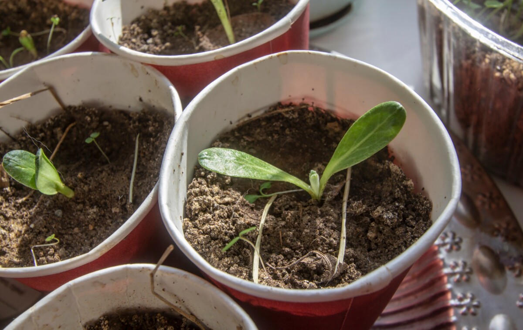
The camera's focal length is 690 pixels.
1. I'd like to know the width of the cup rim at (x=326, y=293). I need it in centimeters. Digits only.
7.1
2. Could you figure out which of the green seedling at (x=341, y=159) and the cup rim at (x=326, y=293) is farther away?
green seedling
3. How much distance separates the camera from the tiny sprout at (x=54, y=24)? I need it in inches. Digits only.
11.0
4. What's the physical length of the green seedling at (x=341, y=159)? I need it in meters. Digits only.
0.057
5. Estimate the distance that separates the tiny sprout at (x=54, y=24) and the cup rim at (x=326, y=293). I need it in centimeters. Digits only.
17.6
